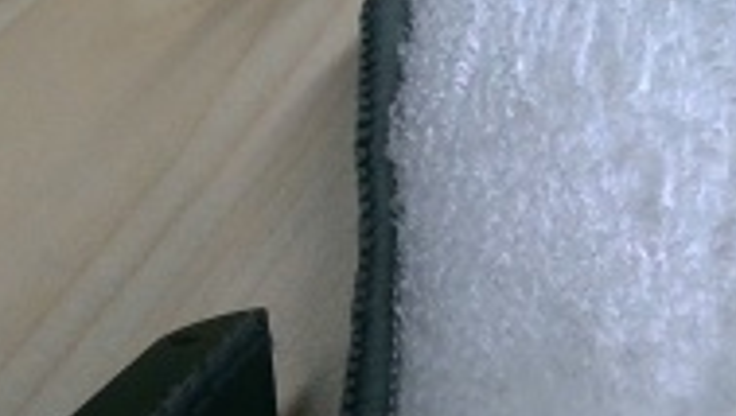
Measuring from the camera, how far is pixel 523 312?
0.090m

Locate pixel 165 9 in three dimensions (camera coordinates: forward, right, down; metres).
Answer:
(0.142, -0.030, -0.030)

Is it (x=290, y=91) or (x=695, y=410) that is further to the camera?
(x=290, y=91)

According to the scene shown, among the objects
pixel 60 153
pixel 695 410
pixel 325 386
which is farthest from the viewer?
pixel 60 153

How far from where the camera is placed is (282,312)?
0.115 metres

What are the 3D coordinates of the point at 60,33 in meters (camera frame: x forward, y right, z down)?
(0.141, -0.045, -0.026)

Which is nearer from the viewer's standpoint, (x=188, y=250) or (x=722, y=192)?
(x=722, y=192)

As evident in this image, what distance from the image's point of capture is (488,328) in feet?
0.295

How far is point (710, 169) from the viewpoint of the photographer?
97 millimetres

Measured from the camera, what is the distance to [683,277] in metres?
0.090

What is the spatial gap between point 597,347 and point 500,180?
2.3 centimetres

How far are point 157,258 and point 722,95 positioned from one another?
0.077m

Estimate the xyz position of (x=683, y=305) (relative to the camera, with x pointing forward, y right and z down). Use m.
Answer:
(0.089, 0.035, 0.010)

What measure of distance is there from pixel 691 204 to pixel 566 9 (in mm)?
33

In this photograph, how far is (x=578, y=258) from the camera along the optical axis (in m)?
0.093

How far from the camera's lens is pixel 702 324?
87 mm

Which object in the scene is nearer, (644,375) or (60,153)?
(644,375)

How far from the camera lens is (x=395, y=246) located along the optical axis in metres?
0.096

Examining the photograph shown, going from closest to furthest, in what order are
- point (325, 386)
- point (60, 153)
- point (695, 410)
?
1. point (695, 410)
2. point (325, 386)
3. point (60, 153)

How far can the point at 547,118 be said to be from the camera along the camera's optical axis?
10.2cm

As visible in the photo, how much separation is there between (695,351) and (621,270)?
12 millimetres

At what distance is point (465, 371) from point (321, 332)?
0.029m

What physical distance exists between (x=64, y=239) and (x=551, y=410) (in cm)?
7.2
